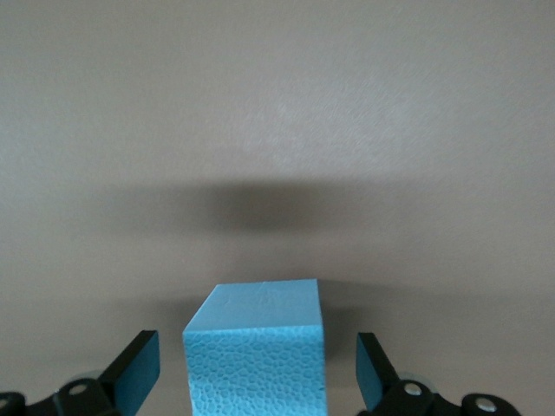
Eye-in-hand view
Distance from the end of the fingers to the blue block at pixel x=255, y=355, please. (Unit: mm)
30
